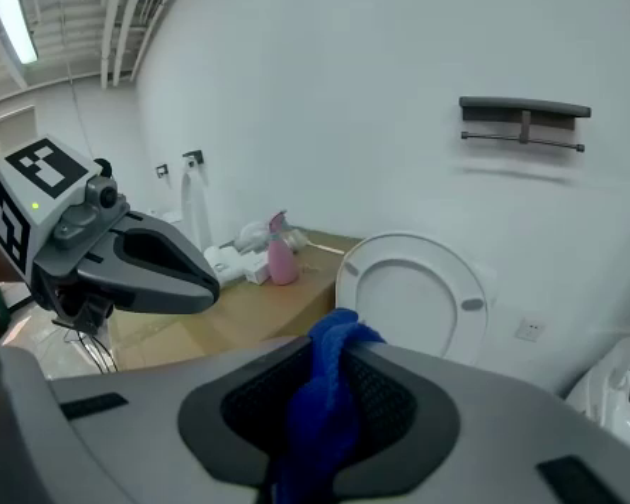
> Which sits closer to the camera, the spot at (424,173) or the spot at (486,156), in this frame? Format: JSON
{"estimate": "spot at (486,156)"}
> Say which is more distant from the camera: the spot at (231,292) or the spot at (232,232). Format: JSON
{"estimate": "spot at (232,232)"}
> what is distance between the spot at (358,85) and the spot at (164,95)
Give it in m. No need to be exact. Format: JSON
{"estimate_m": 2.12}
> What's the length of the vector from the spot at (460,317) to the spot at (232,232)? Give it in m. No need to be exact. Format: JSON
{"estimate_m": 1.46}
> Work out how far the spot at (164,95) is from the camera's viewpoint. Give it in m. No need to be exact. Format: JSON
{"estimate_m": 1.52}
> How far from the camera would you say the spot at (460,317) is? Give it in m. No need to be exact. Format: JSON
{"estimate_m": 0.37}
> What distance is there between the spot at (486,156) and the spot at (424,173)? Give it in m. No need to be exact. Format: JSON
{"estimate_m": 0.18}
